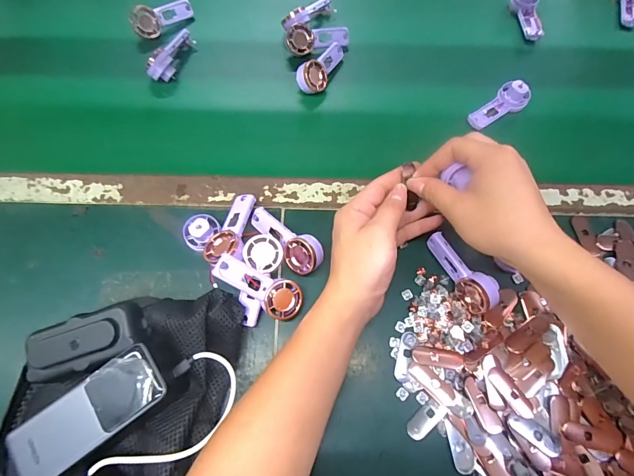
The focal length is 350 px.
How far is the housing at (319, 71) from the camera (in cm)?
49.0
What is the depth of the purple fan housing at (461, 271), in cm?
37.6
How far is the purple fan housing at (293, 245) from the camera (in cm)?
38.7
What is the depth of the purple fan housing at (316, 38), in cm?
50.6
